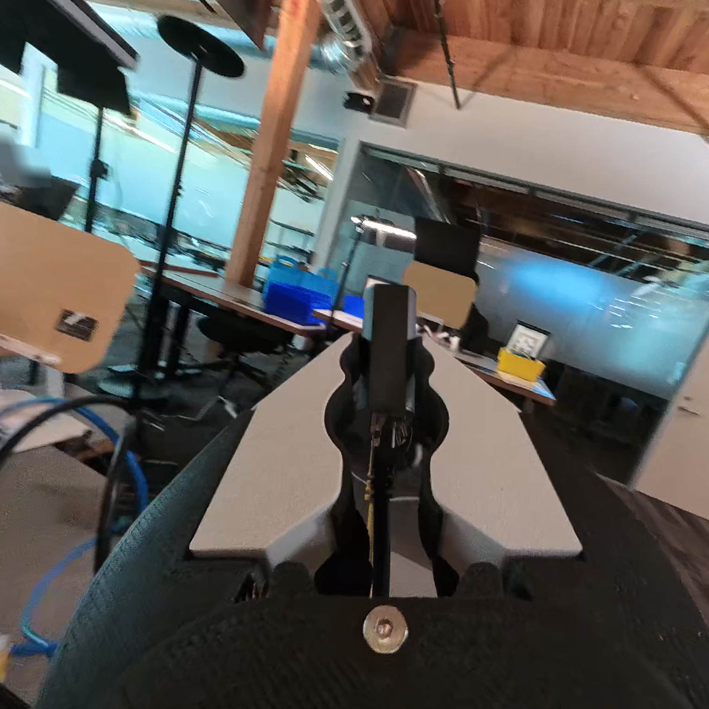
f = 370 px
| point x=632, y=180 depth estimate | 3.12 m |
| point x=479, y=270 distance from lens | 3.74 m |
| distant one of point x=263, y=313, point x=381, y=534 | point x=263, y=313 |
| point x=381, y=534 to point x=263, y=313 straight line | 2.01 m |
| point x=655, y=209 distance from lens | 3.07 m |
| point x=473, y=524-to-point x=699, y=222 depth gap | 2.89 m |
